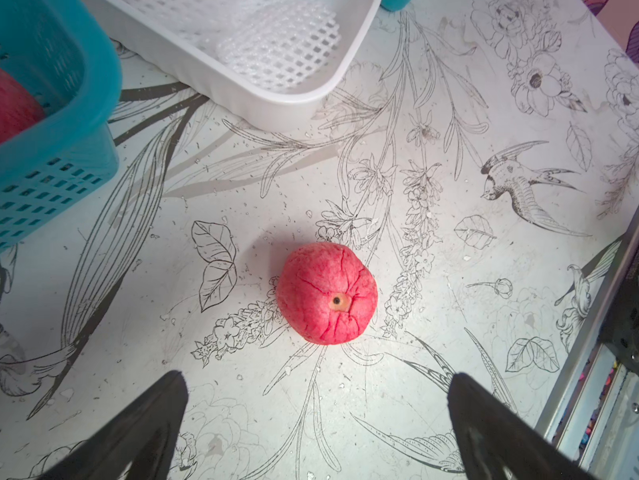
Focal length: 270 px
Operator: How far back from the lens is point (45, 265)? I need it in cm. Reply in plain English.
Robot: From where the picture was taken, point (45, 265) is about 18.6 cm away.
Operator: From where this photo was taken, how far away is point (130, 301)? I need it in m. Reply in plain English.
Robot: Point (130, 301) sits 0.195 m from the camera.
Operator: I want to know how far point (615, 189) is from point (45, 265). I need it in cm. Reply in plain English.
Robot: Taking depth into account, point (615, 189) and point (45, 265) are 57.8 cm apart.
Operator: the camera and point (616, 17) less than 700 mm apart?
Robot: Yep
